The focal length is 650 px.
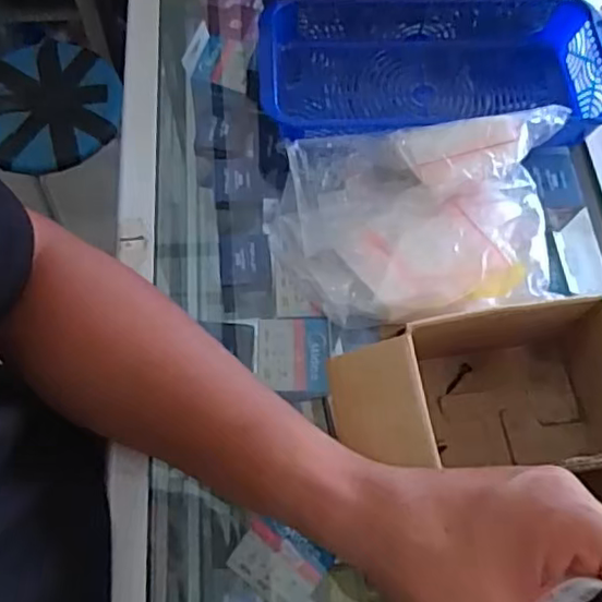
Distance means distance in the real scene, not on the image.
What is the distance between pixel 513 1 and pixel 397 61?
10.4 cm

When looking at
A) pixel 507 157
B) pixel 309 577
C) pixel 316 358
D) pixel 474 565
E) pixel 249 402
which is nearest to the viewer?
pixel 474 565

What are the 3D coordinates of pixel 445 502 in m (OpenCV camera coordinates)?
(0.058, 0.080, 0.286)

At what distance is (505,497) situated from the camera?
279 mm

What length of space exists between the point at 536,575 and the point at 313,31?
428mm

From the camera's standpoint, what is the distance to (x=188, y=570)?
0.821 meters

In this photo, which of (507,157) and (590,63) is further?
(590,63)

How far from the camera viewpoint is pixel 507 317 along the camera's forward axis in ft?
1.290

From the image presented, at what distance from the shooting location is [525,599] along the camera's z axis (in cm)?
26.3

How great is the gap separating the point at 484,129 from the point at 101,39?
1.292m

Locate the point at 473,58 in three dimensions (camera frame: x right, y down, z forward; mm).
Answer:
(154, -217, 565)

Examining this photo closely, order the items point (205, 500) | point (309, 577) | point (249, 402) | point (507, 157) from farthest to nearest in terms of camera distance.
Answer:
point (205, 500)
point (309, 577)
point (507, 157)
point (249, 402)

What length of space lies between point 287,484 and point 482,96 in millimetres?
384

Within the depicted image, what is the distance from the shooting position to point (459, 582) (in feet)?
0.882

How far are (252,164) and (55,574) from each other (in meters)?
0.440

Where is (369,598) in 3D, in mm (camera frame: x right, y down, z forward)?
(49, 215, 523)

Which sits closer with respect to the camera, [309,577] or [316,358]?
[309,577]

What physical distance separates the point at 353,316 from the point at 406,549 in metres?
0.188

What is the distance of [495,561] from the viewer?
268mm

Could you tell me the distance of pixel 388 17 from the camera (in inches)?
20.44

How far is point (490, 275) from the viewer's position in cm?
43.0

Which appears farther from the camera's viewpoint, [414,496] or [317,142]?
[317,142]

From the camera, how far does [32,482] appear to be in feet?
1.130
